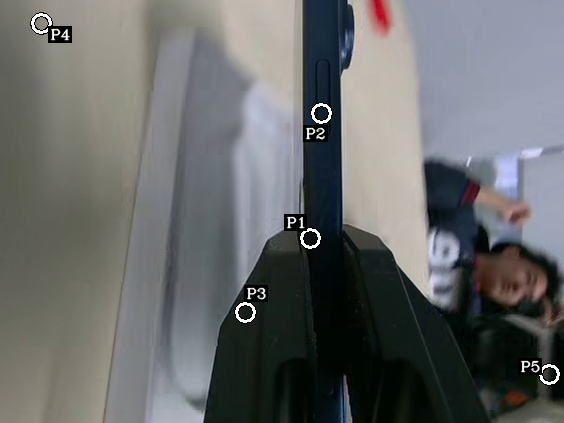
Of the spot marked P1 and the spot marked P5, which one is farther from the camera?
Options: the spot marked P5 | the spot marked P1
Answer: the spot marked P5
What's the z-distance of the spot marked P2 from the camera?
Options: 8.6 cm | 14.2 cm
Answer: 8.6 cm
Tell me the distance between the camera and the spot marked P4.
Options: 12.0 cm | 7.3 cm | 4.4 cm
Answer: 12.0 cm
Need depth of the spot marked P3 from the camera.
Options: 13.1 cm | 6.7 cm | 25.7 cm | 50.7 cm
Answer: 6.7 cm
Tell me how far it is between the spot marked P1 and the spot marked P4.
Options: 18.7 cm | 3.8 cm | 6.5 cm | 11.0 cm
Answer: 11.0 cm
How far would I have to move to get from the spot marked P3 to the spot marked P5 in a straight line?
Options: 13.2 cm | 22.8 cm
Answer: 22.8 cm
